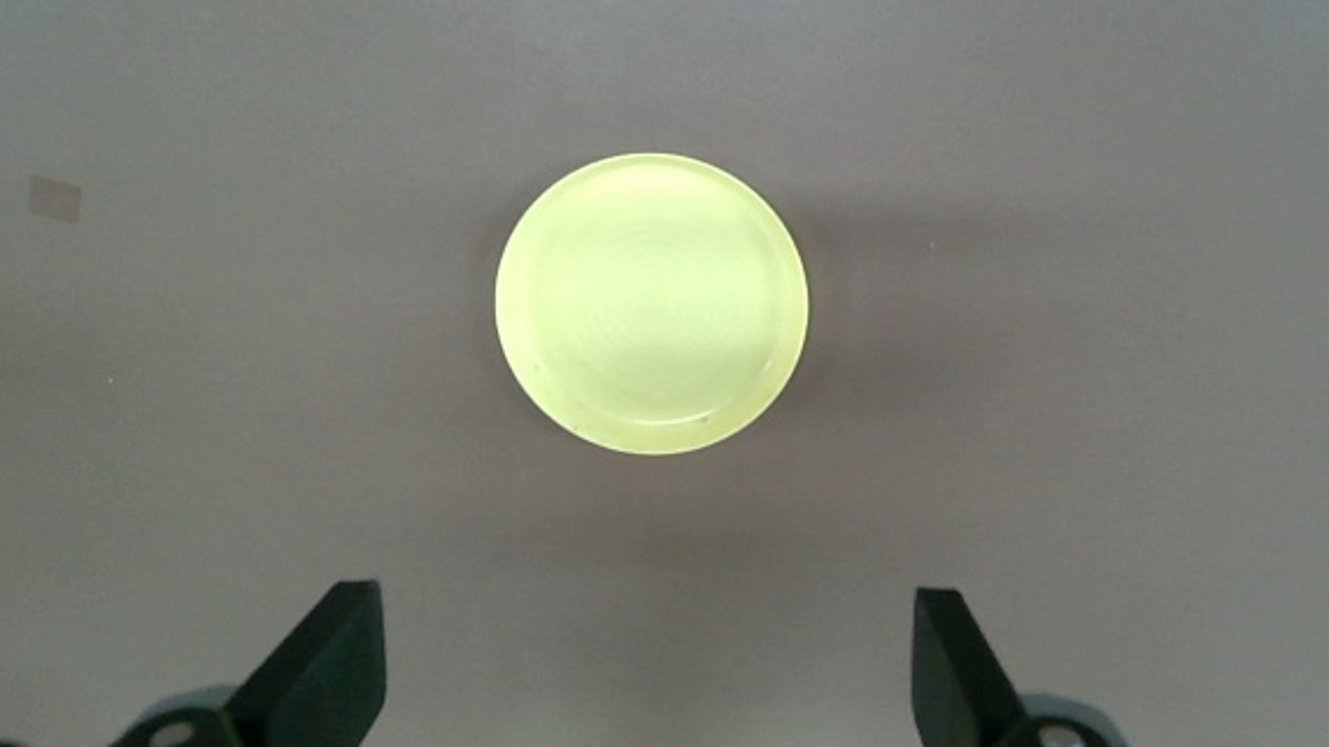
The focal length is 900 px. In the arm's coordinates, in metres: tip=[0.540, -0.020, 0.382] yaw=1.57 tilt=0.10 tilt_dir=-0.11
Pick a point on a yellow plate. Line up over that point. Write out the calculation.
Yellow plate: pixel (650, 275)
Spot straight below the gripper: (697, 245)
Gap right in the picture ≈ -0.028 m
Gap up in the picture ≈ -0.018 m
Picture right, in the arm's axes = (cos(yaw), sin(yaw)) = (cos(1.57), sin(1.57)) = (0.001, 1.000)
Picture up, in the arm's axes = (-sin(yaw), cos(yaw)) = (-1.000, 0.001)
Move = gap right × picture right + gap up × picture up = -0.028 × (0.001, 1.000) + (-0.018) × (-1.000, 0.001) = (0.018, -0.028) m
New position = tip + move = (0.540, -0.020) + (0.018, -0.028) = (0.558, -0.048) m
Distance to move = √(0.018² + (-0.028)²) = 0.033 m
Lined up to begin with (within 0.02 m)? 0.033 ≥ 0.02, so no
